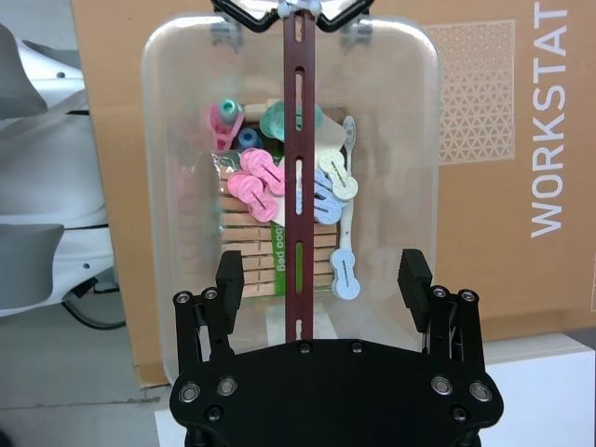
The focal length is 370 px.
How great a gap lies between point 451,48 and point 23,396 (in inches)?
47.23

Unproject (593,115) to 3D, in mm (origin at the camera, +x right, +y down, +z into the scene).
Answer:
(343, -126, 418)

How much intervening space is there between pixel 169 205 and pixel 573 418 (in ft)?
1.692

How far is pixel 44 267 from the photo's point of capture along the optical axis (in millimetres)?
390

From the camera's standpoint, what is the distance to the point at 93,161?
509mm

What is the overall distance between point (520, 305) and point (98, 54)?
0.557m

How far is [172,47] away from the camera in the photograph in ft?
0.742

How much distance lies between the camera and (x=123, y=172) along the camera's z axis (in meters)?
0.389

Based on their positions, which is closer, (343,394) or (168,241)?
(343,394)

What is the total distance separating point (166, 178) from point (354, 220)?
0.745ft

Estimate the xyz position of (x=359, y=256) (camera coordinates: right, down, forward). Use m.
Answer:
(0.072, 0.036, 0.411)

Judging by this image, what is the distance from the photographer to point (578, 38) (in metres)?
0.404

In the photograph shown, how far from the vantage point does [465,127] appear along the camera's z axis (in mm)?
409

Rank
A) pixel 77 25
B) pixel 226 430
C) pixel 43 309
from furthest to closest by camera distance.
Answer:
pixel 43 309 > pixel 77 25 > pixel 226 430

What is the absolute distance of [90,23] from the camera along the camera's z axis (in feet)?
1.201

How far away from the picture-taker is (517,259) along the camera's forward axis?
17.22 inches

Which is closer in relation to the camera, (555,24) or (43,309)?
(555,24)
